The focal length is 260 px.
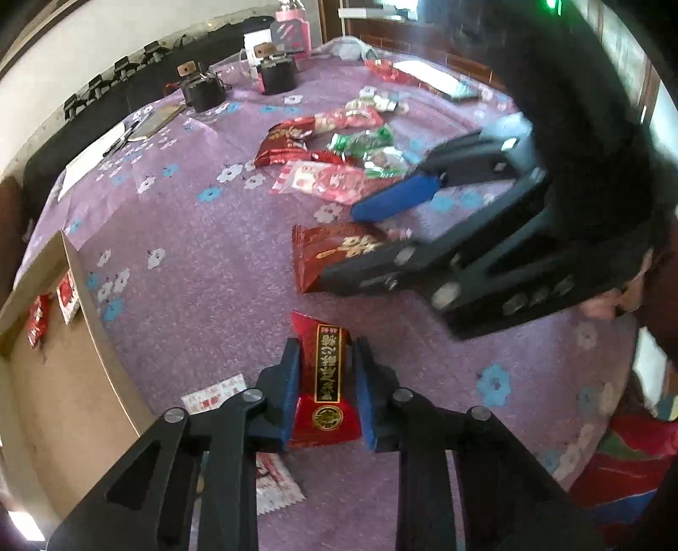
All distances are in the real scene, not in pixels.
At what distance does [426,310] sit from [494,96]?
42.0 centimetres

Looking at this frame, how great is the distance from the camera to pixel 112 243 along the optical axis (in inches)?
7.38

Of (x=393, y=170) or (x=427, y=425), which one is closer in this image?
(x=427, y=425)

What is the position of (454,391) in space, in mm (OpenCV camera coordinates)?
(64, 57, 113)

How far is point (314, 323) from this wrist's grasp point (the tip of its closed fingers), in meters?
0.017

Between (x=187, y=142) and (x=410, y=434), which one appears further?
(x=187, y=142)

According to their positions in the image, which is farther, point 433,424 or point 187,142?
point 187,142

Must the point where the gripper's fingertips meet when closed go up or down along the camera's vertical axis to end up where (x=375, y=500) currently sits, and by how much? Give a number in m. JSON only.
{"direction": "down", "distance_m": 0.068}

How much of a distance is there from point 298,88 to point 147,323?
1.208 feet

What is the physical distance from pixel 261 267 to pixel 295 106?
244mm

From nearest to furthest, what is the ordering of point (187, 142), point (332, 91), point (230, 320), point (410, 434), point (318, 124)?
point (410, 434), point (230, 320), point (318, 124), point (187, 142), point (332, 91)

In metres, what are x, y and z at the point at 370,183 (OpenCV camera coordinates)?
(0.030, -0.068, 0.177)

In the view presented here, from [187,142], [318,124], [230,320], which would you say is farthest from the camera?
[187,142]

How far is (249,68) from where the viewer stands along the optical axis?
14.80 inches

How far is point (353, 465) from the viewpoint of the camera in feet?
0.325

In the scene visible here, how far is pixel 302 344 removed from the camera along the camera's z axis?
0.118 metres

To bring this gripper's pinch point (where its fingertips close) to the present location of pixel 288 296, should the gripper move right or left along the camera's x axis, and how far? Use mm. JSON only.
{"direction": "left", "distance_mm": 22}

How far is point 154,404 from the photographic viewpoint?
0.116 metres

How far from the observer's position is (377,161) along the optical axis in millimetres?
193

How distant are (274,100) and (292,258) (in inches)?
11.01

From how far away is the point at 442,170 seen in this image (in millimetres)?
129

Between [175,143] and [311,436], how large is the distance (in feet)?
1.175

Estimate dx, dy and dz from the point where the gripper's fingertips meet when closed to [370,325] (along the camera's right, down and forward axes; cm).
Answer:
(2.3, -1.0, 0.5)

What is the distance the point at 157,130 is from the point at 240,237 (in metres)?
0.352

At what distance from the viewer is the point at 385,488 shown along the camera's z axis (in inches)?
3.56

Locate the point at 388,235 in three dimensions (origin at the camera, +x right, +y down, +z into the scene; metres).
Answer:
(0.039, -0.028, 0.164)

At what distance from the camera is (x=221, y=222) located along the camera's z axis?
18.4 centimetres
